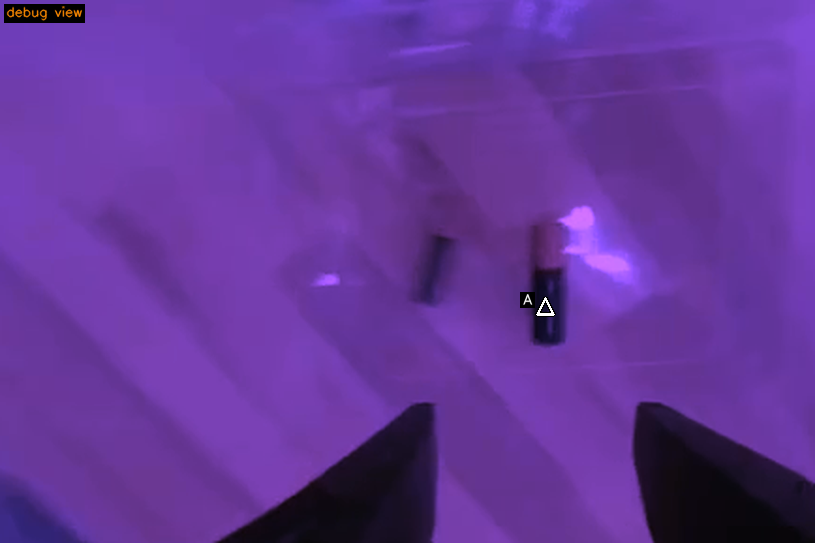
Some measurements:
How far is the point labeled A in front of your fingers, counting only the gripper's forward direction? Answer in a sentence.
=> The forward distance from the fingertips along the gripper's pointing direction to the point labeled A is 14.9 cm.
